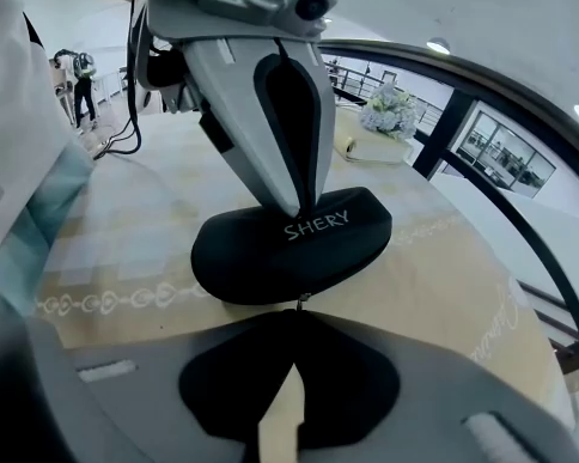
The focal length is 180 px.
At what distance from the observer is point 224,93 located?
60mm

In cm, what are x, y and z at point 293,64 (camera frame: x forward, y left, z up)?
(7.5, -0.1, 9.0)

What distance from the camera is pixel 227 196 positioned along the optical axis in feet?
0.623

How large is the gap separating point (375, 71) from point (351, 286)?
7157mm

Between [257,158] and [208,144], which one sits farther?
[208,144]

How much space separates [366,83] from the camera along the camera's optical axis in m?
3.891

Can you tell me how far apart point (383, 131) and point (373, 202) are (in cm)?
27.3

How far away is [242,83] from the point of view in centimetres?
6.3

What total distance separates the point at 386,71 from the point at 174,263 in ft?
23.364

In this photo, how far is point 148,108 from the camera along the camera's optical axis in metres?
1.730

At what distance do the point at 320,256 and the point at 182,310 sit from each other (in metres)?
0.101

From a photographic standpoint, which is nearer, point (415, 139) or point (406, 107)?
point (406, 107)

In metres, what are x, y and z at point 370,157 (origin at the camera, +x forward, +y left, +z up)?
(0.297, -0.148, 0.136)

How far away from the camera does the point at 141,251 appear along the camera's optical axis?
0.434ft

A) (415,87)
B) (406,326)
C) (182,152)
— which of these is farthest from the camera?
(415,87)

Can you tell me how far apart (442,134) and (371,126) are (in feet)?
0.750

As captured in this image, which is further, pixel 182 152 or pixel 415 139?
pixel 415 139

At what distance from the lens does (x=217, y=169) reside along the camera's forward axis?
220 millimetres

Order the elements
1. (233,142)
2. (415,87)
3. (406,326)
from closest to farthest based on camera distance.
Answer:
(233,142) < (406,326) < (415,87)

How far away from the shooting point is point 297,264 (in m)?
0.097

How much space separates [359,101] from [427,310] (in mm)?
752

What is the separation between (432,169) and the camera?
0.382 meters

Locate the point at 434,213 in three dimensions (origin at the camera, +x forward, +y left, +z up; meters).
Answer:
(0.233, -0.227, 0.026)
